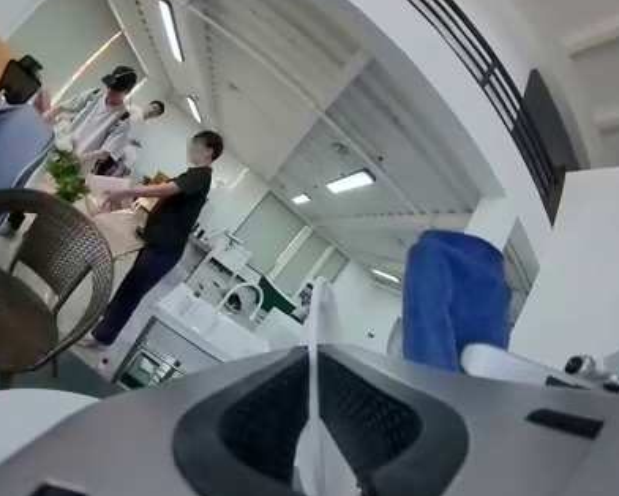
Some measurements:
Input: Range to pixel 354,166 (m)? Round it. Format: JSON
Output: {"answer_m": 3.2}
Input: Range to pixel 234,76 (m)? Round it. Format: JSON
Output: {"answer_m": 2.9}
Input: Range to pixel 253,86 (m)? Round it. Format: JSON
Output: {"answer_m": 2.9}
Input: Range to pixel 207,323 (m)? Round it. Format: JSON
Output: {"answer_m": 1.1}
